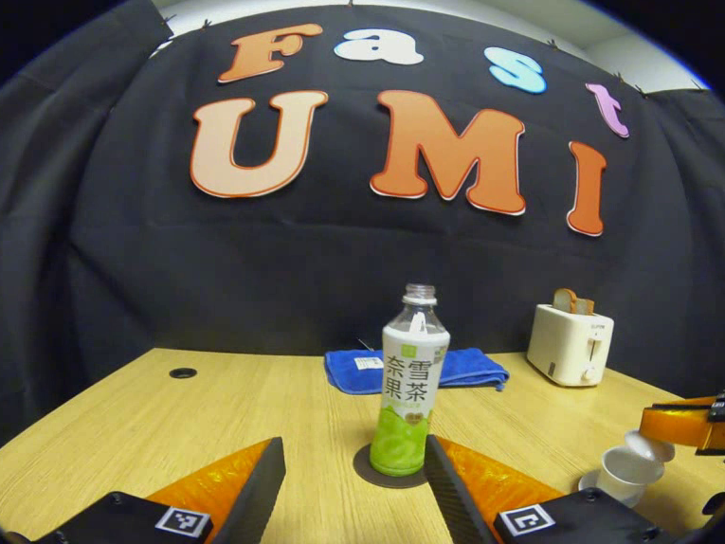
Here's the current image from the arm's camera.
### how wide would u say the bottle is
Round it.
I'd put it at 5 cm.

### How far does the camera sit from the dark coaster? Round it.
Close to 32 cm.

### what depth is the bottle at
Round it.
Roughly 26 cm.

